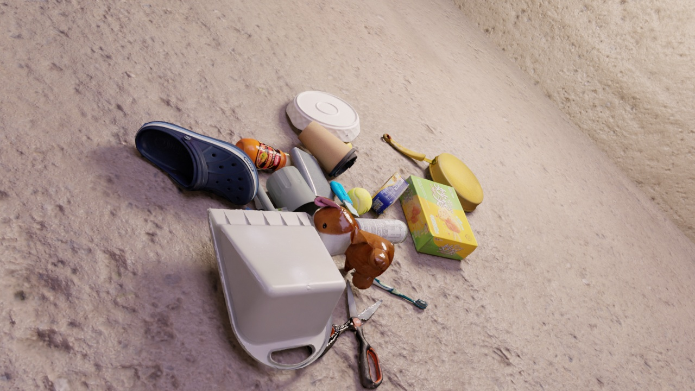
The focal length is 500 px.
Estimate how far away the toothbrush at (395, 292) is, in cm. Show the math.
Opposite edges: (373, 280), (426, 307)
Physical span across the line of sight ≈ 13.0 cm
Span in pixels = √((426 - 373)² + (307 - 280)²) = 59 px
Depth = focal length · physical span / span in pixels = 500 · 13.0 / 59 = 110.2 cm
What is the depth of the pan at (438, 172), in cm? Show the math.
Opposite edges: (385, 133), (473, 210)
Physical span across the line of sight ≈ 35.1 cm
Span in pixels = √((473 - 385)² + (210 - 133)²) = 117 px
Depth = focal length · physical span / span in pixels = 500 · 35.1 / 117 = 150.0 cm
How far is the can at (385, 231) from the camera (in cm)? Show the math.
Opposite edges: (359, 228), (407, 230)
Physical span across the line of sight ≈ 11.2 cm
Span in pixels = √((407 - 359)² + (230 - 228)²) = 48 px
Depth = focal length · physical span / span in pixels = 500 · 11.2 / 48 = 116.7 cm
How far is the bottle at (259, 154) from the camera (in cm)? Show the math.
Opposite edges: (236, 142), (289, 165)
Physical span across the line of sight ≈ 13.0 cm
Span in pixels = √((289 - 236)² + (165 - 142)²) = 58 px
Depth = focal length · physical span / span in pixels = 500 · 13.0 / 58 = 112.1 cm
